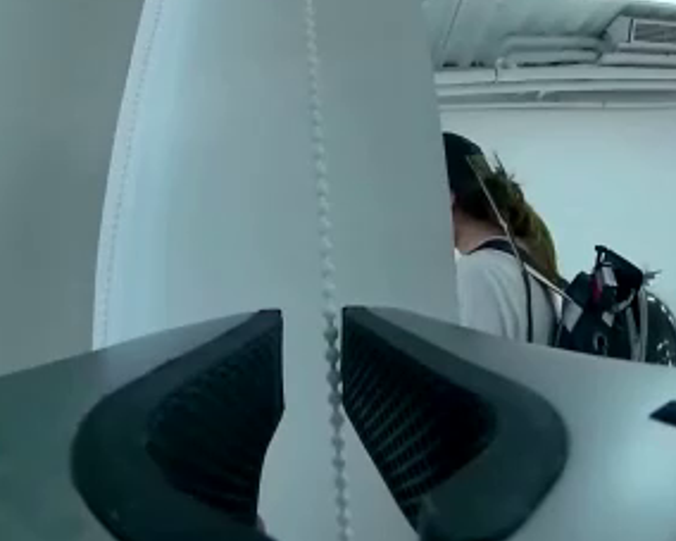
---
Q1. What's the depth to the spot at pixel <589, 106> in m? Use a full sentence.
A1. Measured from the camera, the spot at pixel <589, 106> is 2.41 m away.

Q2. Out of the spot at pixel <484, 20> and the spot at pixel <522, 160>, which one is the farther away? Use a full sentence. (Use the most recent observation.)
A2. In terms of distance to the camera, between the spot at pixel <484, 20> and the spot at pixel <522, 160> the larger belongs to the spot at pixel <522, 160>.

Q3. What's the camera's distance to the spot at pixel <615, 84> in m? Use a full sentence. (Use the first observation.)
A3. The spot at pixel <615, 84> lies at roughly 2.06 m from the camera.

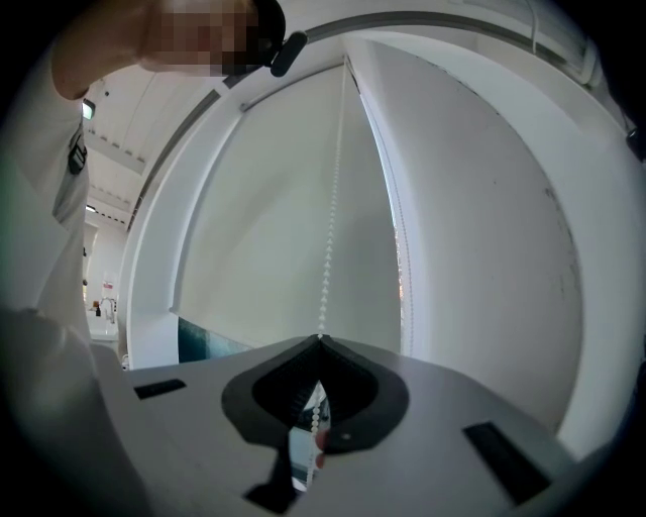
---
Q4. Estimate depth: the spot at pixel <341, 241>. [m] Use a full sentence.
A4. The spot at pixel <341, 241> is at a depth of 0.25 m.

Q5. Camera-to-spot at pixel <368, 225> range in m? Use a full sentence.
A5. The distance between the lens and the spot at pixel <368, 225> is 0.25 m.

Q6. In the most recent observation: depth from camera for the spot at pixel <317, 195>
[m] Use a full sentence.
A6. Measured from the camera, the spot at pixel <317, 195> is 0.30 m away.

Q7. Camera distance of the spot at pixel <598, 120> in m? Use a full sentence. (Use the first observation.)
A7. From where the picture was taken, the spot at pixel <598, 120> is about 2.44 m away.

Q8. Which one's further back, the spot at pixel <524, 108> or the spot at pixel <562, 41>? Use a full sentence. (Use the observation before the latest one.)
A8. Ranking the spot at pixel <524, 108> and the spot at pixel <562, 41> by depth, the farther comes out as the spot at pixel <524, 108>.

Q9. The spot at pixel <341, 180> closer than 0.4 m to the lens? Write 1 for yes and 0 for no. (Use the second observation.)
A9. 1

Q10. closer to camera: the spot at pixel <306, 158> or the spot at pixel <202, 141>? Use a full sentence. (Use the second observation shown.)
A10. Of the spot at pixel <202, 141> and the spot at pixel <306, 158>, the one nearer the lens is the spot at pixel <306, 158>.

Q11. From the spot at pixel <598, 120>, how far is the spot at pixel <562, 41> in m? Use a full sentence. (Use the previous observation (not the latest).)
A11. Taking depth into account, the spot at pixel <598, 120> and the spot at pixel <562, 41> are 0.79 m apart.

